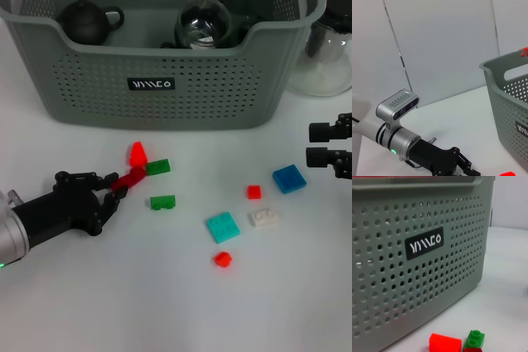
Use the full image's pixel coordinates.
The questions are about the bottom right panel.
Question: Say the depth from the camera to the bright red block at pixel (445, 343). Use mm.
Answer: About 220 mm.

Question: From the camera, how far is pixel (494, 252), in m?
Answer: About 0.558 m.

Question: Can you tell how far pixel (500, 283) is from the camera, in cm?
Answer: About 39.2 cm.

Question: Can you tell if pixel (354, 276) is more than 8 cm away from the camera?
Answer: Yes.

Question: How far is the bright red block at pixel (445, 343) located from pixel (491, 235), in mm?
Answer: About 562 mm.

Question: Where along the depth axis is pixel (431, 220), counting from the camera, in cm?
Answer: About 22.9 cm.

